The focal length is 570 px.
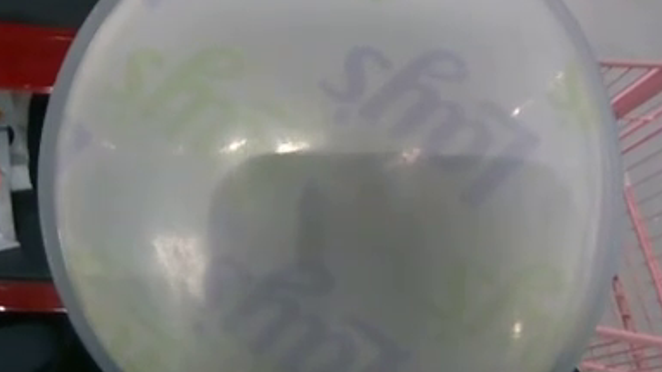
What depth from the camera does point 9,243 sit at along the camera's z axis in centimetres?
62.9

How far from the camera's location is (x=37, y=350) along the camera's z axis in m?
0.958

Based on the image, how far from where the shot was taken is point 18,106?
0.694 m

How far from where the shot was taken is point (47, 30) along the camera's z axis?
0.296 m
